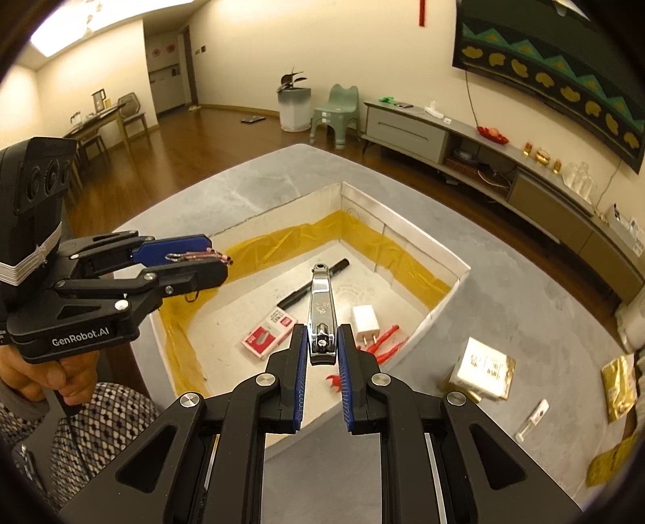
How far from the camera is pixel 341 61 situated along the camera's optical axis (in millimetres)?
1638

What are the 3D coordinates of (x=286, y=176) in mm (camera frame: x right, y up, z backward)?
(-89, 238, -624)

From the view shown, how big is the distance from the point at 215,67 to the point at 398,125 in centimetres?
368.9

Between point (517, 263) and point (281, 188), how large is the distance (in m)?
0.576

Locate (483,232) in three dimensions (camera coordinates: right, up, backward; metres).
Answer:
(0.372, 0.079, -0.475)

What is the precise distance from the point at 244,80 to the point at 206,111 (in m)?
1.378

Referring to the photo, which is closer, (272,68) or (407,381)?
(407,381)

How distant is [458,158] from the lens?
132.4 cm

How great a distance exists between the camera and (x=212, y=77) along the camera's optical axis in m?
3.171

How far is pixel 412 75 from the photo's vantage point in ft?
4.397

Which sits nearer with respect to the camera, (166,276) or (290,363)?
(290,363)

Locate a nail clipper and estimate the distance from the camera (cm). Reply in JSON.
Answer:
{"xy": [321, 312], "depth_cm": 13.2}

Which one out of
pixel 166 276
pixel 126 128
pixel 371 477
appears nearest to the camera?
pixel 166 276

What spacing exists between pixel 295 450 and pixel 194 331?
0.214m

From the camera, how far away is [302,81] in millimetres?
2051

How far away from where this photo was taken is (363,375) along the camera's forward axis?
0.278ft

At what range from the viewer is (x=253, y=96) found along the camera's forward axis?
2769mm

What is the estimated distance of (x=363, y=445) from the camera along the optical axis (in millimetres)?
225
